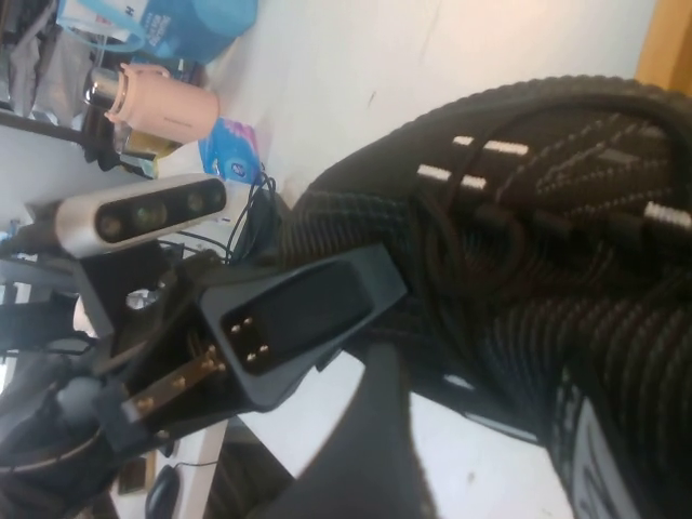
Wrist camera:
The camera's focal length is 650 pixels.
Relative to the camera, pixel (595, 45) sits at a depth of 491 millimetres.
The direct distance between pixel (595, 45) and the pink bottle at (158, 102) works out to 754 millimetres.
Measured from the camera, pixel (79, 164) is 2360 millimetres away.
Between pixel (194, 369) and pixel (217, 452), the one closer to the camera is pixel (194, 369).
Relative to pixel (469, 230), the pink bottle at (158, 102) is further back by 876 millimetres.
Checking pixel (165, 373) against pixel (673, 64), the farther from the camera turns out to be pixel (673, 64).
The 3D distance between pixel (217, 452) and pixel (673, 64) comes to 868 millimetres.
The 3D distance between pixel (79, 164) and pixel (469, 230) comes to 2405 millimetres.
